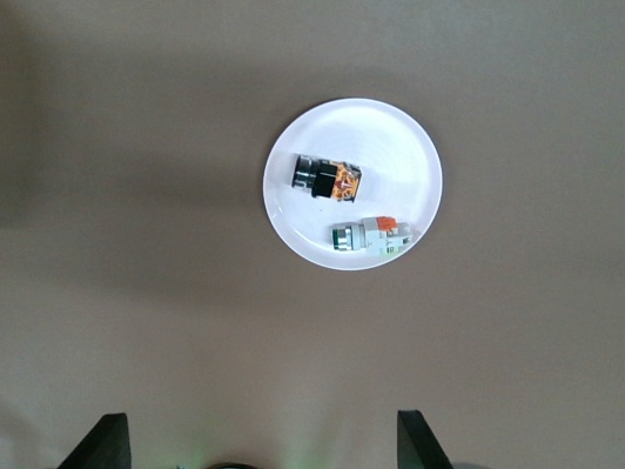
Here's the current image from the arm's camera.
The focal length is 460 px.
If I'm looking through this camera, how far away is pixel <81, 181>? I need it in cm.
49.9
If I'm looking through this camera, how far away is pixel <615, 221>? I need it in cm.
50.2
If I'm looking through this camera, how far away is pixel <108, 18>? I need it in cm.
43.5
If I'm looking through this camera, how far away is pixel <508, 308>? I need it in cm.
54.7
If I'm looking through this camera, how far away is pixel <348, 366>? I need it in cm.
58.7
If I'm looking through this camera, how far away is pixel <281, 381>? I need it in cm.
60.0
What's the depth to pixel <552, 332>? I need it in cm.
55.9
